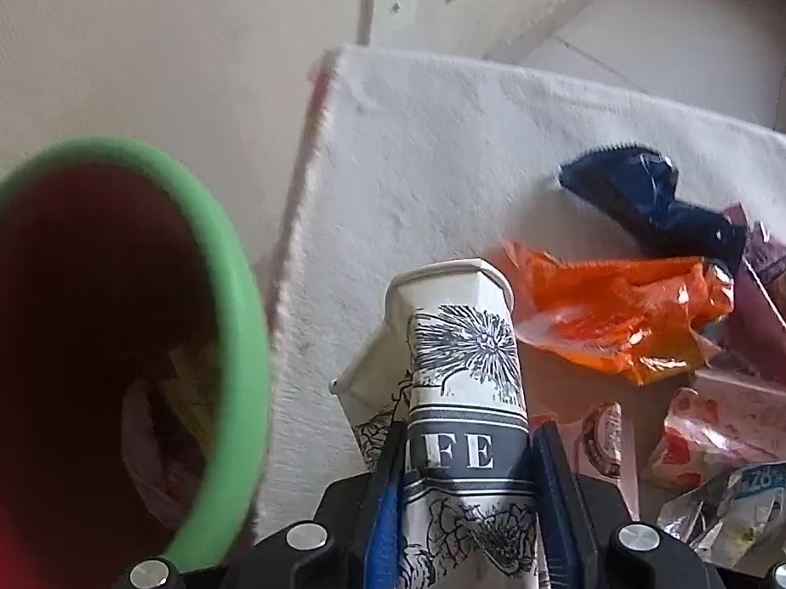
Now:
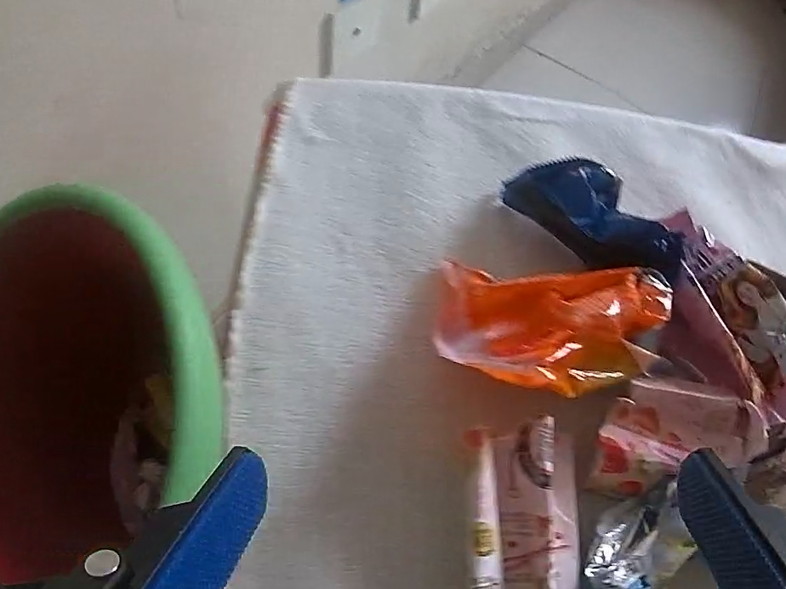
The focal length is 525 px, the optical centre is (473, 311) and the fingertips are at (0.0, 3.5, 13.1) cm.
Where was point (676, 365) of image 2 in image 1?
[731, 359]
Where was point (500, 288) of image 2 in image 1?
[567, 271]
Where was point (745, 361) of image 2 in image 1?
out of view
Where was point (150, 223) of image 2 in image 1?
[198, 180]
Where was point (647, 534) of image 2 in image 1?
[709, 526]
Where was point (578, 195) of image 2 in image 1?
[639, 182]
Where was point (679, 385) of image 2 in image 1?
[738, 378]
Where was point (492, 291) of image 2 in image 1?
[559, 274]
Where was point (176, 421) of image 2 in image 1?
[222, 393]
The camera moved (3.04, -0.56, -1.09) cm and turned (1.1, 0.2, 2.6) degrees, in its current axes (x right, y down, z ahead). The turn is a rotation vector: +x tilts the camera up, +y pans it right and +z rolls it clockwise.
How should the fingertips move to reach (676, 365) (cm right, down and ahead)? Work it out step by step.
In image 1: (731, 359)
Lens distortion: too large to triangulate
Depth by eye ≈ 26.4 cm
Right of the camera ≈ 10.8 cm
Down from the camera ≈ 2.9 cm
From the fingertips = (right, down, depth) - fingertips = (10.8, 2.9, 26.4) - (0.0, 3.5, 13.1) = (10.8, -0.6, 13.3) cm
Between the fingers? no
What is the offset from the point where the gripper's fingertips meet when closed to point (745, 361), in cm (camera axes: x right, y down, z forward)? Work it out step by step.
In image 1: out of view, so can't triangulate
Depth by eye ≈ 24.5 cm
Right of the camera ≈ 14.1 cm
Down from the camera ≈ 2.6 cm
From the fingertips = (right, down, depth) - fingertips = (14.1, 2.6, 24.5) - (0.0, 3.5, 13.1) = (14.1, -0.9, 11.4) cm
Between the fingers? no
